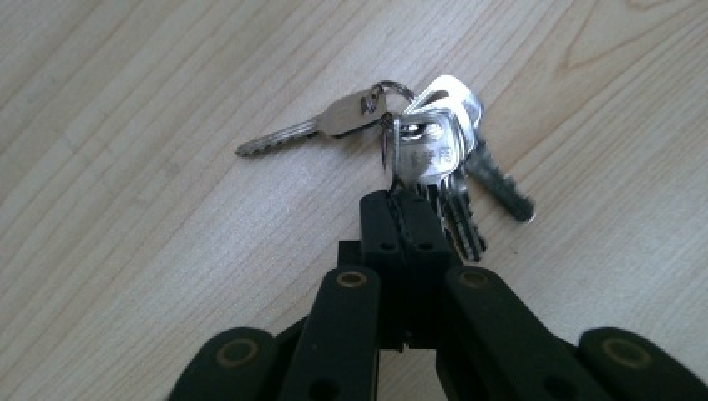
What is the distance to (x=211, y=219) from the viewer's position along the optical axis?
0.399 ft

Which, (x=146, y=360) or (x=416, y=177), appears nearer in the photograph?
(x=416, y=177)

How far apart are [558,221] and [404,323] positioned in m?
0.067

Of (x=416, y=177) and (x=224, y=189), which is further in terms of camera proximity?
(x=224, y=189)

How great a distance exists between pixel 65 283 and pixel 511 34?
0.172m

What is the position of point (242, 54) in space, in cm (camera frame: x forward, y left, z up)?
(12.2, 3.8, 5.0)

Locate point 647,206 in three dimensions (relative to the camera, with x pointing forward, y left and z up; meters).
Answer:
(0.113, -0.092, -0.002)

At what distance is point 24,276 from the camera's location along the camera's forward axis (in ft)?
0.409

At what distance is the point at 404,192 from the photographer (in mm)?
96

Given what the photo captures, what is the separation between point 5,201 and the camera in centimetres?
12.6

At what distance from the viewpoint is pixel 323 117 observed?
11.9 centimetres

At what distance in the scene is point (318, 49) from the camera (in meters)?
0.121

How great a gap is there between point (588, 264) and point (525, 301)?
2.3 cm

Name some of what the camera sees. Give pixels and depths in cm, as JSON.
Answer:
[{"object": "wooden table", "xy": [126, 167], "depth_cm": 12.4}]

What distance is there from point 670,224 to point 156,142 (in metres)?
0.169

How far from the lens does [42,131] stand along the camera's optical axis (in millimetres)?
126

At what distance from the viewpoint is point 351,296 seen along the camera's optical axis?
0.068 m

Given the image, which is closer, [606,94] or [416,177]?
[416,177]
